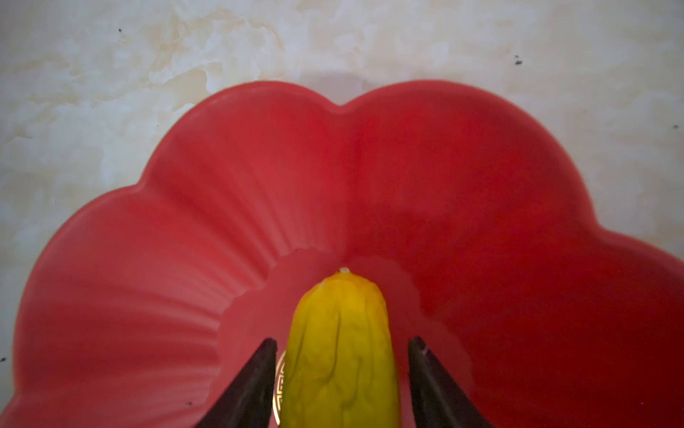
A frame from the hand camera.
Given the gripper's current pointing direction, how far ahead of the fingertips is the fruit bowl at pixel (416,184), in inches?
1.3 in more.
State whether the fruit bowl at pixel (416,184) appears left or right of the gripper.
Easy: right.
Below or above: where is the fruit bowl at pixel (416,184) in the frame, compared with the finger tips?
The fruit bowl at pixel (416,184) appears above the finger tips in the frame.
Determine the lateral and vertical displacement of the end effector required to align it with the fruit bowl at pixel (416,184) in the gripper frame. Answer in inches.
It's 1.3 in to the right and 2.1 in up in the gripper's frame.
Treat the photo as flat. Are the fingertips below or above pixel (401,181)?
In the photo, the fingertips are below pixel (401,181).
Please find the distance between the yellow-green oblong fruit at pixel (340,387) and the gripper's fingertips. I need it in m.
roughly 0.022 m
